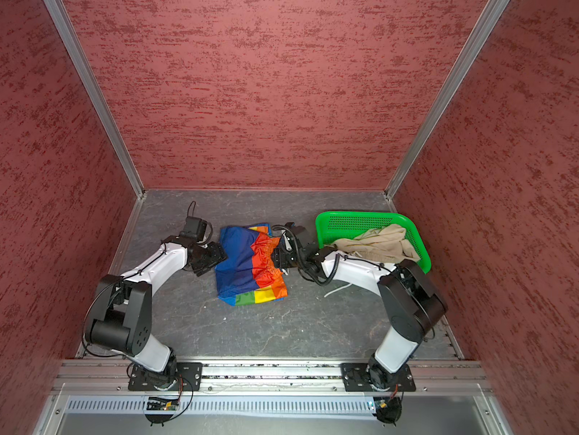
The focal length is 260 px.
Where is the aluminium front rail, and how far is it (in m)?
(72, 375), 0.761 m
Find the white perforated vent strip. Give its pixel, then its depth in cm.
(200, 405), 71.3 cm
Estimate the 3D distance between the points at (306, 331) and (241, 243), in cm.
37.5
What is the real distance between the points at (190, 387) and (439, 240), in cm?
96.6
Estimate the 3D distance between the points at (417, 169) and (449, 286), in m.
0.477
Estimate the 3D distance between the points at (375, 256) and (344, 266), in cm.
35.9
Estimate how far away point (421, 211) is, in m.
1.068
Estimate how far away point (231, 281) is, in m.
0.905
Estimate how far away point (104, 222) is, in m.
0.996
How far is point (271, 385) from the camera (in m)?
0.744
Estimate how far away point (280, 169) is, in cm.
117.7
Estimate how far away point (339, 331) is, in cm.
84.3
